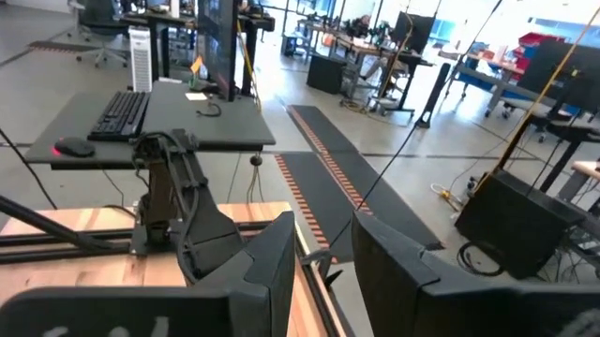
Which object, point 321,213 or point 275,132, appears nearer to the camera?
point 321,213

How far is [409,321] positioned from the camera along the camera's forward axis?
0.064 metres

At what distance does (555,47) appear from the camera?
8.433 feet

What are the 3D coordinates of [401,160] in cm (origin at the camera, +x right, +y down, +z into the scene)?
(128.7, -13.2, 375.8)

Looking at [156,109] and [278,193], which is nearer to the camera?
[156,109]

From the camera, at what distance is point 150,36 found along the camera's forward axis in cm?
320.5

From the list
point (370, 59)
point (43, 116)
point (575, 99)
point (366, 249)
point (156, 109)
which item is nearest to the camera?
point (366, 249)

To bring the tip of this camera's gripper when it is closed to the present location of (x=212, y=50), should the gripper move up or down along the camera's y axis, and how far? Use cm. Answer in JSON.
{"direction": "up", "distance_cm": 47.3}

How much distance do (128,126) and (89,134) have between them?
0.420 feet

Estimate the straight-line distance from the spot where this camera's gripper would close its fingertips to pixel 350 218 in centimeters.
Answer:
252.0

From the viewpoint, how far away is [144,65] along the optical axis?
3.074 metres

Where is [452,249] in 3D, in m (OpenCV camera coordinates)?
(1.261, 0.637, 2.466)

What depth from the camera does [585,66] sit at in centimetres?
229.4

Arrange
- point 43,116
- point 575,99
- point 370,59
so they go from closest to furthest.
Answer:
1. point 575,99
2. point 43,116
3. point 370,59

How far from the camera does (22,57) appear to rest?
4187 mm

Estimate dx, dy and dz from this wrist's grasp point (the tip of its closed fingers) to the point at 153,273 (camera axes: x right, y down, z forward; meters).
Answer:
(-0.357, 0.228, 0.619)

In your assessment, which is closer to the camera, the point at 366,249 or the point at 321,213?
the point at 366,249

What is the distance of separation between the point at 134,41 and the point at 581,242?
411.9cm

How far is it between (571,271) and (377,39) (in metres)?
4.411

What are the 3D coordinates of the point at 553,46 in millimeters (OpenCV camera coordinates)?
(2198, -1073, 2591)

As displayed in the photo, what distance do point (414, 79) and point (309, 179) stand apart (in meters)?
3.725

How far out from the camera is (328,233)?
2342 mm

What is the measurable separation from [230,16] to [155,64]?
2.869m

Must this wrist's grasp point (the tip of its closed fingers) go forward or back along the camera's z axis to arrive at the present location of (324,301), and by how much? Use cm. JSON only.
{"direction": "forward", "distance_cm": 63.5}

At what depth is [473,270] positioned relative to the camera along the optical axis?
227.2 centimetres

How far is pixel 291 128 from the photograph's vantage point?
3954mm

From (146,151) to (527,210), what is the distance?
2.480 metres
